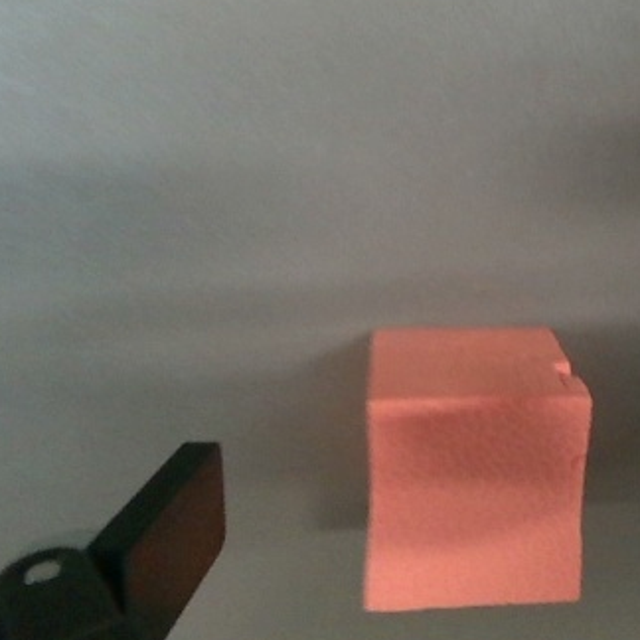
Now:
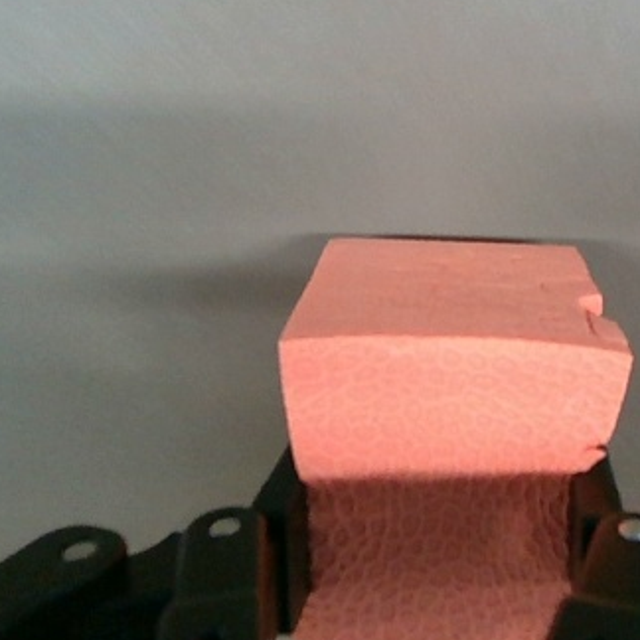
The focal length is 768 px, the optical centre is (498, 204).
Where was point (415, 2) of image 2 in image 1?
[389, 63]
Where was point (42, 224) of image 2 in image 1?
[102, 266]
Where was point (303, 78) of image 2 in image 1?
[304, 130]
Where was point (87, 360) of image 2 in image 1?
[146, 374]
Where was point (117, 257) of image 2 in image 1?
[165, 288]
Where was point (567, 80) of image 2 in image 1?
[516, 113]
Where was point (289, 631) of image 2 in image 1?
on the gripper
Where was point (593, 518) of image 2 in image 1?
on the gripper
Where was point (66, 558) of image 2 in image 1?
on the gripper
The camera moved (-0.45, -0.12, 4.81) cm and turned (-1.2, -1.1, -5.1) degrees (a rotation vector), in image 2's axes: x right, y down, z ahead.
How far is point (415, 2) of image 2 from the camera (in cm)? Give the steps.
Match in image 1: (389, 63)
Lens distortion: small
With the camera's turn undone = (389, 63) rotated by (1.2, 1.1, 5.1) degrees = (417, 38)
Disparity in y = 38 - 2 = 36 px
Pixels from centre = 38 - 204 = -166 px
Depth = (focal length * move down - pixels from centre * move ahead) / disparity = (768 * (-0.12) - (-166) * 4.81) / 36 = (-92.16 - (-798.46)) / 36 = 706.3 / 36 = 19.6 cm
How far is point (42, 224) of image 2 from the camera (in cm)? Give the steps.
Match in image 1: (102, 266)
Lens distortion: small
With the camera's turn undone = (102, 266) rotated by (1.2, 1.1, 5.1) degrees = (118, 215)
Disparity in x = 118 - 42 = 76 px
Pixels from centre = 118 - 498 = -380 px
Depth = (focal length * move right - pixels from centre * move ahead) / disparity = (768 * (-0.45) - (-380) * 4.81) / 76 = (-345.6 - (-1827.8)) / 76 = 1482.2 / 76 = 19.5 cm
